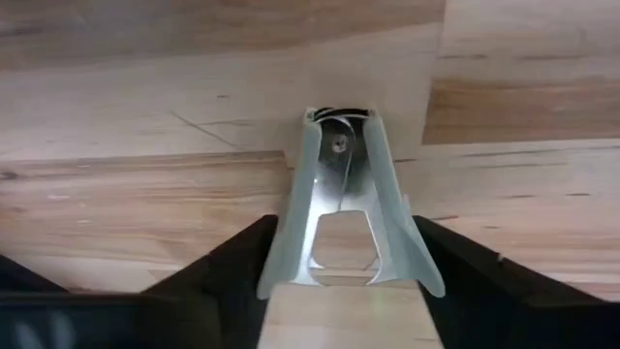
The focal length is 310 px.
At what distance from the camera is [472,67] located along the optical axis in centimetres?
6.9

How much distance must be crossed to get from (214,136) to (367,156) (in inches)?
1.81

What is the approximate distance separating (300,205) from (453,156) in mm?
48

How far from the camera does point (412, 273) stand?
0.077 meters

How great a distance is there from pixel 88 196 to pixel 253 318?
0.093 m

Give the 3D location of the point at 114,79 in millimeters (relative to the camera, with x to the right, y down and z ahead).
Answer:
(-51, -25, 81)

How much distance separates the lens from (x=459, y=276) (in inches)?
2.82

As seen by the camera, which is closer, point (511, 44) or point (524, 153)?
point (511, 44)

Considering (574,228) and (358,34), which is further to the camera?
(574,228)

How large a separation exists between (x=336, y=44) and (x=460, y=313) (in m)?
0.067

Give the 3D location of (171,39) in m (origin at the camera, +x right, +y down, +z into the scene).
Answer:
(-0.032, -0.031, 0.071)

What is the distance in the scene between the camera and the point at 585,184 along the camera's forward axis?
95mm

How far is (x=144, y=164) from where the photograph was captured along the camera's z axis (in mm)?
106

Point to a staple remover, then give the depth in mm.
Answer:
(341, 203), 87 mm

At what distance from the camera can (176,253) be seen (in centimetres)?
16.0

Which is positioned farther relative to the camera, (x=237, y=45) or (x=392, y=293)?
(x=392, y=293)

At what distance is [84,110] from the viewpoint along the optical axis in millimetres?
90

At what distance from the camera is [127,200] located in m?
0.125
